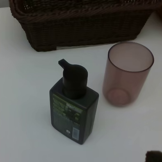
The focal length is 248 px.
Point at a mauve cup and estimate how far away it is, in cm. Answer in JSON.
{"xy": [126, 73], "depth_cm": 36.3}
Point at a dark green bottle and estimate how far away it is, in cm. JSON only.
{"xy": [74, 107], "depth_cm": 32.8}
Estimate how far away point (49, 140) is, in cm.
40.8
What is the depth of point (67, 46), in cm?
53.4
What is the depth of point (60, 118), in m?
0.374
